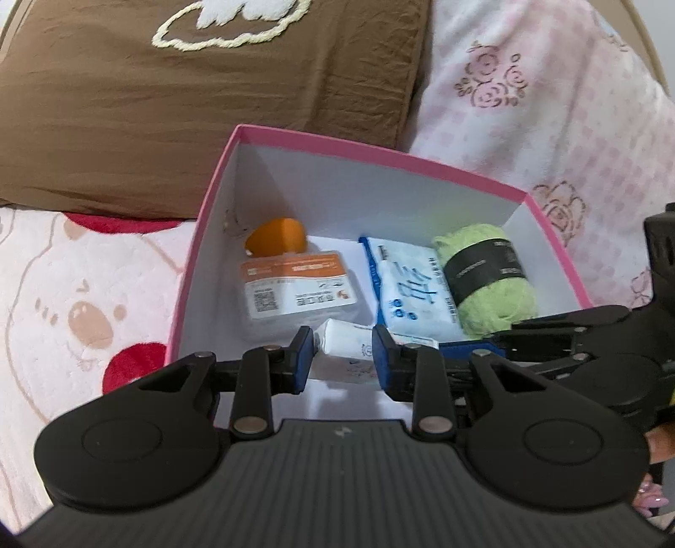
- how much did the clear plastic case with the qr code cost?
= can't tell from a photo
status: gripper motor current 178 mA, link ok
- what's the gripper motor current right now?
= the gripper motor current is 178 mA.
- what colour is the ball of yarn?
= light green
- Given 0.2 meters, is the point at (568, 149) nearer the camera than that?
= no
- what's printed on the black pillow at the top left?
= the pillow at the top left is brown, not black, and it has a white fluffy design with a cream outline.
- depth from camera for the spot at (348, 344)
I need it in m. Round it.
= 0.15
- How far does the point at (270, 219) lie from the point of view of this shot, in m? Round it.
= 0.28
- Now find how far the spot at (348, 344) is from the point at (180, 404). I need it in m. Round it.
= 0.09
